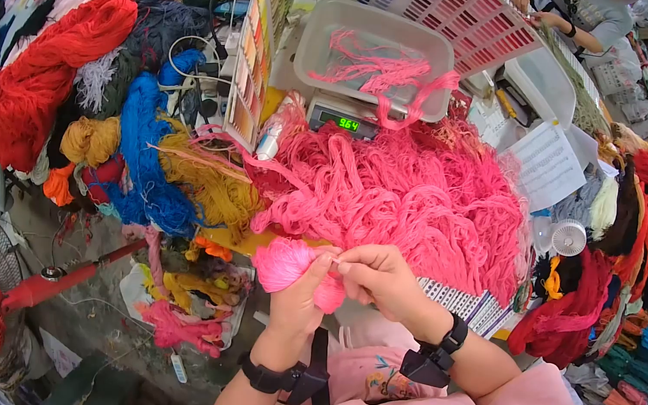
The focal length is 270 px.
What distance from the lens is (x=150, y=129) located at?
417mm

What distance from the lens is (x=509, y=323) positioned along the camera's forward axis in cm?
66.2

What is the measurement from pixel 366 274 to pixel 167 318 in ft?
3.776

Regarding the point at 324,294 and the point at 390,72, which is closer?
the point at 324,294

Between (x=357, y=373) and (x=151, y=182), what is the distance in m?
0.495

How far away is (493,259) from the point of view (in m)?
0.567

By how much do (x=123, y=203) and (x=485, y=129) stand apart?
89.1 cm

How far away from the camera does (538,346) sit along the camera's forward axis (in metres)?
0.602

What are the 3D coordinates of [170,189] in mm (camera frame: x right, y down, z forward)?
(-300, -31, 460)

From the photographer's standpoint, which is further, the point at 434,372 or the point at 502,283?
the point at 502,283

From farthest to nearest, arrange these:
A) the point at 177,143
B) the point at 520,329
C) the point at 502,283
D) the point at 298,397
1. the point at 520,329
2. the point at 502,283
3. the point at 177,143
4. the point at 298,397

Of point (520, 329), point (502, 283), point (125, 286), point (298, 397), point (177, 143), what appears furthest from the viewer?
point (125, 286)

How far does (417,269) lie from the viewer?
21.64 inches

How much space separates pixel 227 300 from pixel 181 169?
0.788 m

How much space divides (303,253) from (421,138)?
1.252ft

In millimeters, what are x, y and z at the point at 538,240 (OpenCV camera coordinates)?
(679, 107, 635)

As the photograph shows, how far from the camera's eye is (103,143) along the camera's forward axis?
368 mm

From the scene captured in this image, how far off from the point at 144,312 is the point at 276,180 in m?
1.112

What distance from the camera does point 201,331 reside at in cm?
104.0

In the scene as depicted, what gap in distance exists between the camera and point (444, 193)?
1.554 ft

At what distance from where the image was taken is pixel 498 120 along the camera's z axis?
0.600m

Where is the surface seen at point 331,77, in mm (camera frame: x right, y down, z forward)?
(14, -238, 467)

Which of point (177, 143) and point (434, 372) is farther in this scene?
point (177, 143)
